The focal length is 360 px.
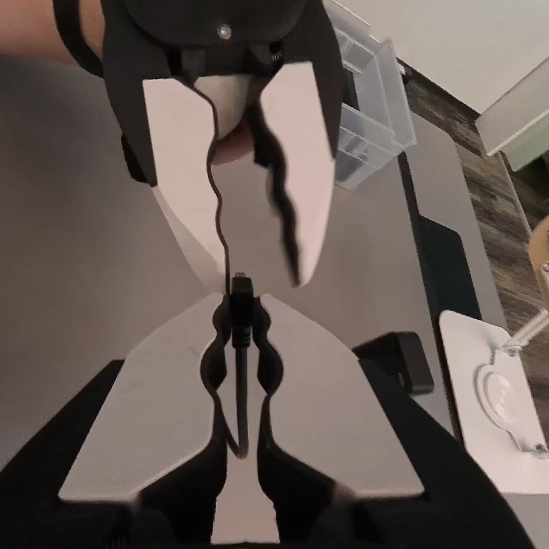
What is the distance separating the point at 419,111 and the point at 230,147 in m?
3.044

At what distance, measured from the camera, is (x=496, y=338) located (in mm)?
548

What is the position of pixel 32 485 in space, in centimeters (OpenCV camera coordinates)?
(-4.4, 3.8, 5.8)

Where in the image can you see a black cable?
(241, 398)

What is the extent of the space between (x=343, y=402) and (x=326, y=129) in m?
0.124

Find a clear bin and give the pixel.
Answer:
(372, 108)

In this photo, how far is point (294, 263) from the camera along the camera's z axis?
16.7 centimetres

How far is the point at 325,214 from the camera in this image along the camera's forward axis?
0.549 ft

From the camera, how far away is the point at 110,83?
0.146m

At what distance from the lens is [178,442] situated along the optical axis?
6.8 centimetres

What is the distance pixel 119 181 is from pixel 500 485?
0.528 metres

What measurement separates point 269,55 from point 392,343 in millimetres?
207

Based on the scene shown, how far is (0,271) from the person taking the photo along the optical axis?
25.2 centimetres

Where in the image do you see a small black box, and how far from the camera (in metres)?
(395, 356), 0.277 metres

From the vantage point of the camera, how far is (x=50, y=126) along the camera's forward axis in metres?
0.333

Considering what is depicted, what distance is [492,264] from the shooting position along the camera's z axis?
92.58 inches

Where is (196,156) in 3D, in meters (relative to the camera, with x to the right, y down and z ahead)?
(-0.032, -0.046, 0.152)
